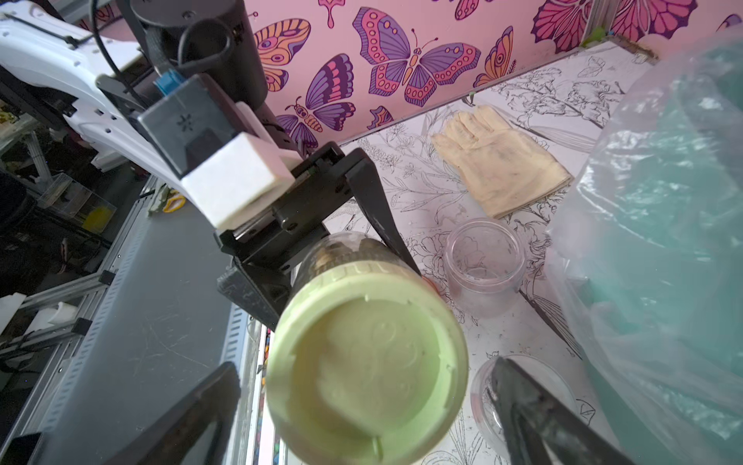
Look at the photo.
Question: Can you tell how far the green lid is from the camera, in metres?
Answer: 0.098 m.

